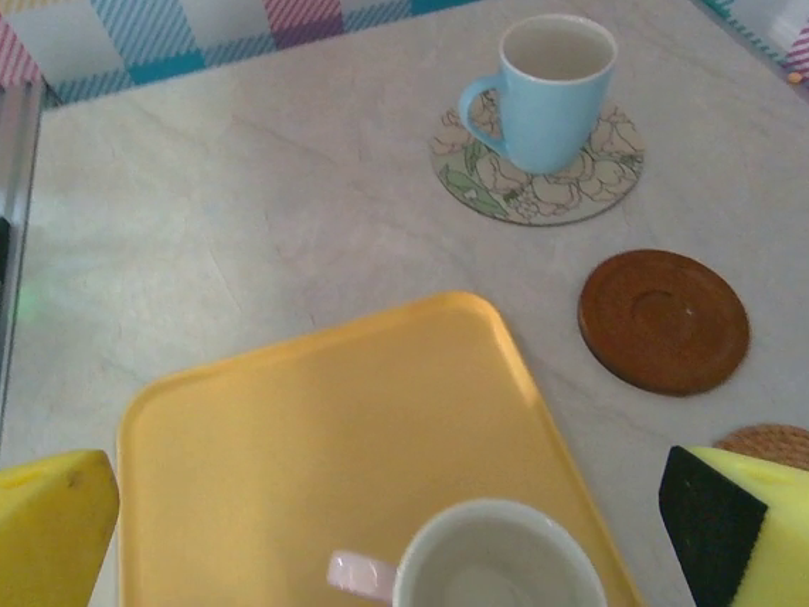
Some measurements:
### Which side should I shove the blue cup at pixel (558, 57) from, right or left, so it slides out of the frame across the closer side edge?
left

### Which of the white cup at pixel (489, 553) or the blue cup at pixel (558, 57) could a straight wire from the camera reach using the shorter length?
the white cup

